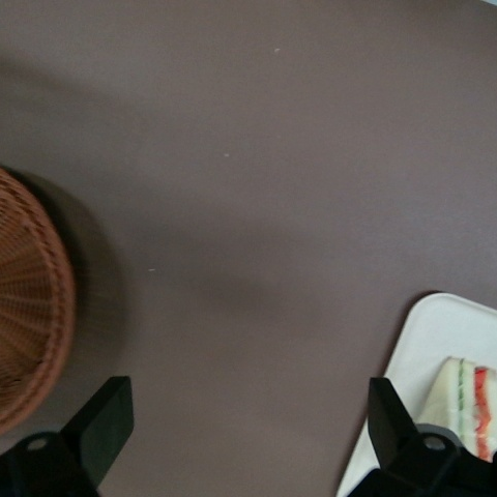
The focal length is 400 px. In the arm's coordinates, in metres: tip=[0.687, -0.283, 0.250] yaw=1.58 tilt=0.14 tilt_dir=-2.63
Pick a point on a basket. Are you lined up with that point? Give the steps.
Basket: pixel (1, 312)
Spot straight below the gripper: (287, 294)
Error right in the image: about -0.295 m
Error up in the image: about -0.014 m
Image right, in the arm's axes = (cos(yaw), sin(yaw)) = (cos(1.58), sin(1.58)) = (-0.009, 1.000)
Image up, in the arm's axes = (-sin(yaw), cos(yaw)) = (-1.000, -0.009)
Move = error right * image right + error up * image up = -0.295 * (-0.009, 1.000) + (-0.014) * (-1.000, -0.009) = (0.017, -0.295) m
New position = tip + move = (0.687, -0.283) + (0.017, -0.295) = (0.704, -0.578) m
Length of the move = sqrt(0.017^2 + (-0.295)^2) = 0.295 m
Lined up (within 0.02 m)? 0.295 >= 0.02, so no
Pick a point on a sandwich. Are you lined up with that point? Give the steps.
Sandwich: pixel (467, 398)
Spot straight below the gripper: (287, 294)
Error right in the image: about 0.176 m
Error up in the image: about -0.101 m
Image right, in the arm's axes = (cos(yaw), sin(yaw)) = (cos(1.58), sin(1.58)) = (-0.009, 1.000)
Image up, in the arm's axes = (-sin(yaw), cos(yaw)) = (-1.000, -0.009)
Move = error right * image right + error up * image up = 0.176 * (-0.009, 1.000) + (-0.101) * (-1.000, -0.009) = (0.099, 0.177) m
New position = tip + move = (0.687, -0.283) + (0.099, 0.177) = (0.786, -0.106) m
Length of the move = sqrt(0.099^2 + 0.177^2) = 0.203 m
Lined up (within 0.02 m)? 0.203 >= 0.02, so no
